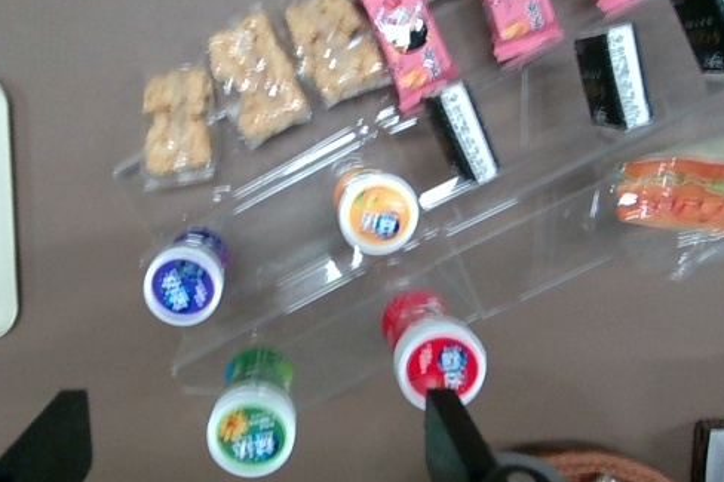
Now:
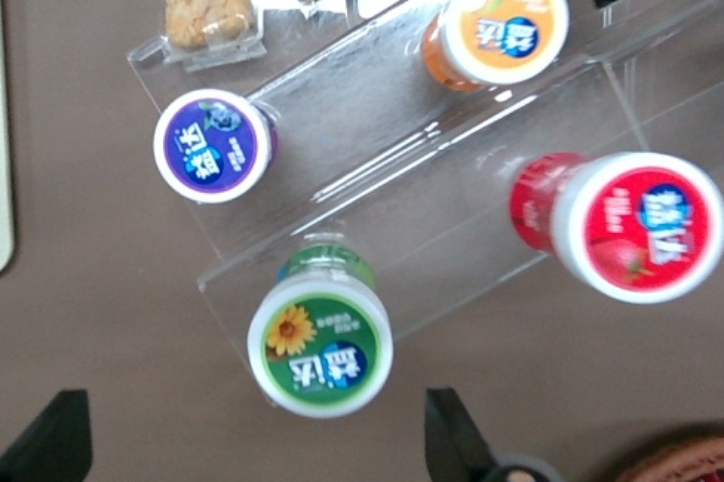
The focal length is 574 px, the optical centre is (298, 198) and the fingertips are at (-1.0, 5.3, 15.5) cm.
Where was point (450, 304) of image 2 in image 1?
[341, 385]
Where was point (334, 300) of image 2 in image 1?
[259, 410]
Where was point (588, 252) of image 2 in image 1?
[409, 384]
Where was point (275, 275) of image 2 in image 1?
[224, 367]
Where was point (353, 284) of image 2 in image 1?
[272, 397]
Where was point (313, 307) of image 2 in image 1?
[247, 414]
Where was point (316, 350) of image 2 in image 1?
[248, 439]
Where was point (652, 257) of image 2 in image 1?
[445, 387]
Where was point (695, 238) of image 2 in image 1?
[468, 376]
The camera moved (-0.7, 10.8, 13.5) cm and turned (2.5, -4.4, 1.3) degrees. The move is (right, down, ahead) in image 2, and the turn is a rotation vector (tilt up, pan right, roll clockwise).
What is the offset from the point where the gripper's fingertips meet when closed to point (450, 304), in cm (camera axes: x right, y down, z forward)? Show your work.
Same point in image 1: (341, 385)
Lens distortion: small
With the camera's turn undone = (341, 385) rotated by (-2.5, 4.4, -1.3) degrees = (391, 413)
Parallax in y = 413 - 304 = 109 px
Pixels from centre = 413 - 198 = 215 px
Depth = (focal length × move down - pixels from centre × move ahead) / parallax = (574 × 10.8 - 215 × 13.5) / 109 = (6199.2 - 2902.5) / 109 = 3296.7 / 109 = 30.2 cm
Right of the camera = (x - centre x) × depth / focal length = (450 - 298) × 30.2 / 574 = 8.0 cm
Down from the camera = (y - centre y) × depth / focal length = (304 - 198) × 30.2 / 574 = 5.6 cm
Offset = (right, down, depth) - fingertips = (8.0, 5.6, 30.2) - (-1.0, 5.3, 15.5) = (9.0, 0.3, 14.7) cm
Between the fingers? no
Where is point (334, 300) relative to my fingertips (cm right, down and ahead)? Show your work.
Same point in image 1: (259, 410)
Lens distortion: small
With the camera's turn undone = (259, 410) rotated by (-2.5, 4.4, -1.3) degrees = (308, 439)
Parallax in y = 439 - 300 = 139 px
Pixels from centre = 439 - 198 = 241 px
Depth = (focal length × move down - pixels from centre × move ahead) / parallax = (574 × 10.8 - 241 × 13.5) / 139 = (6199.2 - 3253.5) / 139 = 2945.7 / 139 = 21.2 cm
Right of the camera = (x - centre x) × depth / focal length = (334 - 298) × 21.2 / 574 = 1.3 cm
Down from the camera = (y - centre y) × depth / focal length = (300 - 198) × 21.2 / 574 = 3.8 cm
Offset = (right, down, depth) - fingertips = (1.3, 3.8, 21.2) - (-1.0, 5.3, 15.5) = (2.3, -1.5, 5.7) cm
Between the fingers? no
